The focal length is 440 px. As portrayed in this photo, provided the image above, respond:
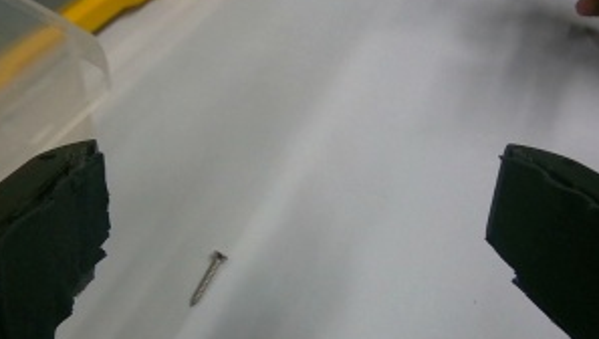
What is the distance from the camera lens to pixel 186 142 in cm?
22.0

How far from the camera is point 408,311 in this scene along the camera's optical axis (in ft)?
0.656

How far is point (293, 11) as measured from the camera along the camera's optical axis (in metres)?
0.293

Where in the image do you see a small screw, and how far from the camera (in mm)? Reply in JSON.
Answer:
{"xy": [206, 277], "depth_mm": 186}

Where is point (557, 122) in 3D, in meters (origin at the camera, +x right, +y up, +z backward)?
(0.159, 0.030, -0.285)

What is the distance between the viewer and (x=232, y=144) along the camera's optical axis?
0.226 meters

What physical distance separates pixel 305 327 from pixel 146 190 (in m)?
0.094

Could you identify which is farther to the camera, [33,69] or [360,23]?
[360,23]

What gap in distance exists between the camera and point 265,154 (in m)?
0.227

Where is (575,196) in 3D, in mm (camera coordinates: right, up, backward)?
(45, -4, -76)

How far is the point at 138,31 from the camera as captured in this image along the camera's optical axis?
253mm

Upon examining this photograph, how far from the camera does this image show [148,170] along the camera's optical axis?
0.207 metres

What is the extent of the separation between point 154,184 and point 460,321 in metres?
0.152

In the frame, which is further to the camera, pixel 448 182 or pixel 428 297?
pixel 448 182

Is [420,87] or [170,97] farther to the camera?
[420,87]

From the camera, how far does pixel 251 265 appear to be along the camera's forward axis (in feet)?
0.638

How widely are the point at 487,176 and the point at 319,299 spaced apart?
121 mm

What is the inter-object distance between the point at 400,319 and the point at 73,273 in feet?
0.509
